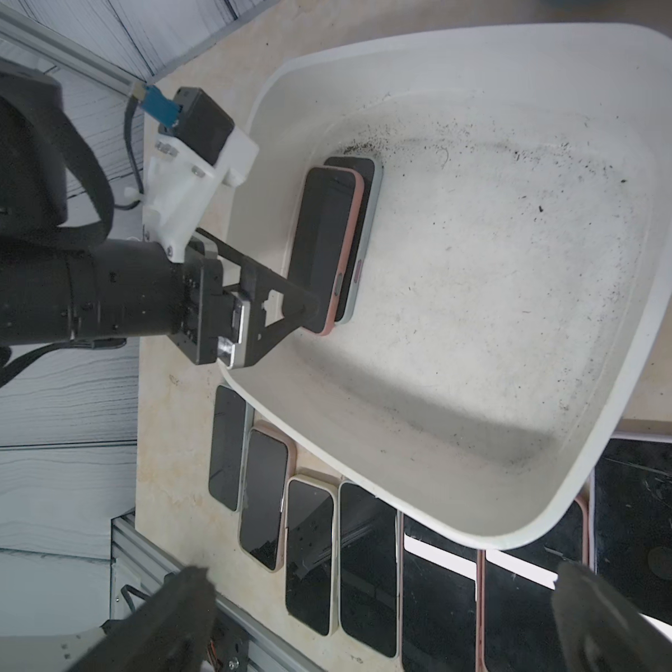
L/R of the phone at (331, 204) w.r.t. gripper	left
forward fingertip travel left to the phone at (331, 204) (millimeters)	313
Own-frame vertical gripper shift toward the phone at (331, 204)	up
